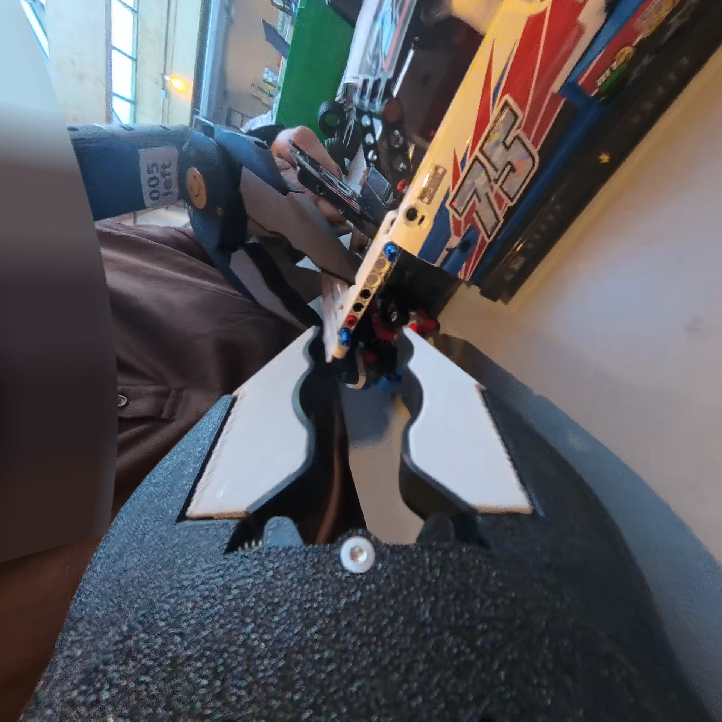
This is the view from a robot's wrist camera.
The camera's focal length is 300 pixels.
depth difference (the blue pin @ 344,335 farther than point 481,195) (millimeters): 44
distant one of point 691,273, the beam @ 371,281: beam @ 371,281
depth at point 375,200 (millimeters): 149
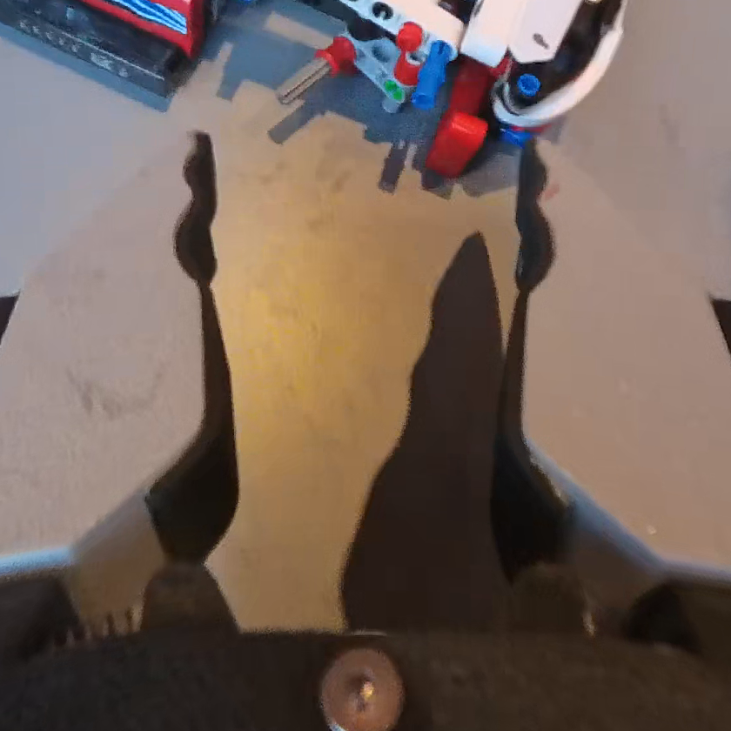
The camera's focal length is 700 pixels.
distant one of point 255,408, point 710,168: point 710,168
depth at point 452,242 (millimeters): 174
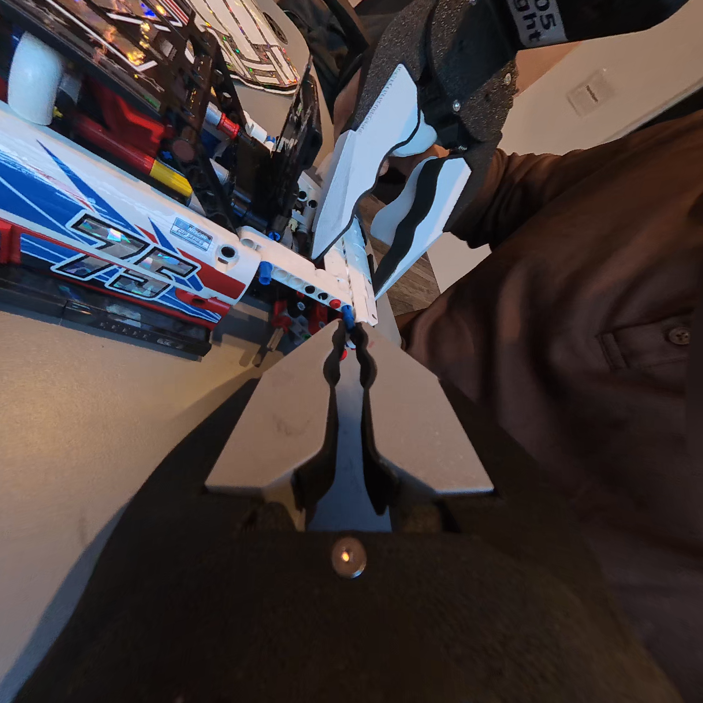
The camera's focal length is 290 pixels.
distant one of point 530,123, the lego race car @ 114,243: point 530,123
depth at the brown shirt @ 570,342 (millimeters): 221
